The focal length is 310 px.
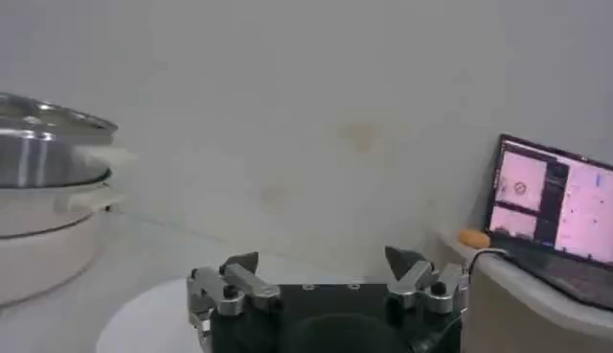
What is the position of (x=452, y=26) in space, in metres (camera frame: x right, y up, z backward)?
(0.307, 0.329, -0.661)

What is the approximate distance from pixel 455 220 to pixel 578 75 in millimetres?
422

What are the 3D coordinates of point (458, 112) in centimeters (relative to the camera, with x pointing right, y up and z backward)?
(33.2, 15.2, -69.0)

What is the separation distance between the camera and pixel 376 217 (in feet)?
2.353

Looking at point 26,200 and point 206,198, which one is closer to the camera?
point 26,200

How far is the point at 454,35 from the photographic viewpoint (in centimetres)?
66.4

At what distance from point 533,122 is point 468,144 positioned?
0.517 ft

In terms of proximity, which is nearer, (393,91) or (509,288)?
(509,288)

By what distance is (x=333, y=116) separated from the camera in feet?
2.233

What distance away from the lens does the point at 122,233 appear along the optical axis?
0.617 m

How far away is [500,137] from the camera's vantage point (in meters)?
0.705

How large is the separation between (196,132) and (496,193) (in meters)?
0.677

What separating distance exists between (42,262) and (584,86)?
3.445 feet

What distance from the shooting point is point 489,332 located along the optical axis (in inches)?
20.00

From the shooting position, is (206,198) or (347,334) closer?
(347,334)

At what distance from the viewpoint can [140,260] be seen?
0.541 meters

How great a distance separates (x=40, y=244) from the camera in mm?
368
